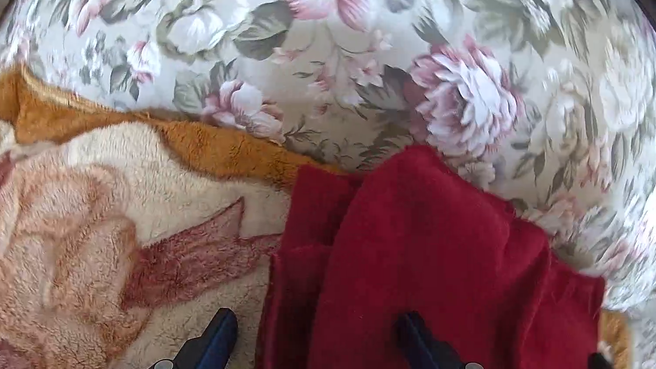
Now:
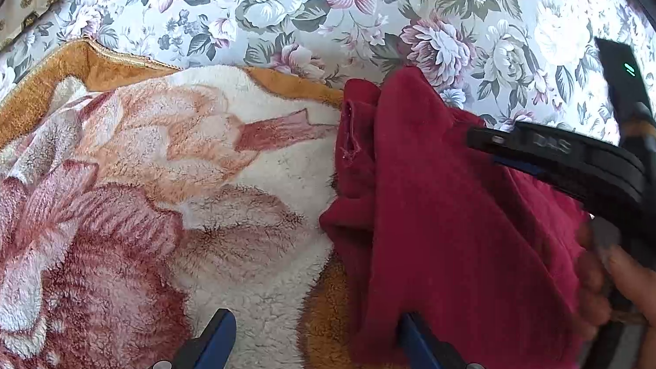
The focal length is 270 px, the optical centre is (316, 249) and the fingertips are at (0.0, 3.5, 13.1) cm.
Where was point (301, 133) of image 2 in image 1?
[218, 269]
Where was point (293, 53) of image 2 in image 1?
[235, 94]
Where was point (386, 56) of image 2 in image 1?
[382, 105]
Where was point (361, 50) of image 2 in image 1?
[341, 92]
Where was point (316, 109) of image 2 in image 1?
[259, 200]
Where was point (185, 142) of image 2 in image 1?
[66, 284]
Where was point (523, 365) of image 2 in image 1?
out of view
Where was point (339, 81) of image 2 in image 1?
[306, 139]
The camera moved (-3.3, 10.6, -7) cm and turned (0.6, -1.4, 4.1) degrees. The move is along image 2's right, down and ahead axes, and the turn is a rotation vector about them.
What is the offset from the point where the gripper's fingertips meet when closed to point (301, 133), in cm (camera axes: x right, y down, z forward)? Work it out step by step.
Match in image 1: (218, 269)
Lens distortion: small
Without the rotation = (218, 269) rotated by (-0.6, 1.4, -4.1) degrees = (227, 278)
Shift in y = 278 - 133 = 145 px
Pixels from centre = 278 - 249 = 29 px
Depth = (focal length * move down - pixels from centre * move ahead) / shift = (270 * 10.6 - 29 * (-7)) / 145 = (2862 - (-203)) / 145 = 3065 / 145 = 21.1 cm
Right of the camera: about -1.3 cm
Down from the camera: about -9.7 cm
Offset = (right, down, depth) - fingertips = (-1.3, -9.7, 21.1) - (0.0, 3.5, 13.1) = (-1.3, -13.2, 8.0) cm
Is that point where the fingertips would close? no
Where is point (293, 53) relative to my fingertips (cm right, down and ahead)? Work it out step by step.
Match in image 1: (235, 94)
Lens distortion: too large to triangulate
Depth by eye: about 22.5 cm
Right of the camera: about -2.4 cm
Down from the camera: about -20.3 cm
Offset = (right, down, depth) - fingertips = (-2.4, -20.3, 22.5) - (0.0, 3.5, 13.1) = (-2.4, -23.8, 9.4) cm
Is that point where the fingertips would close? no
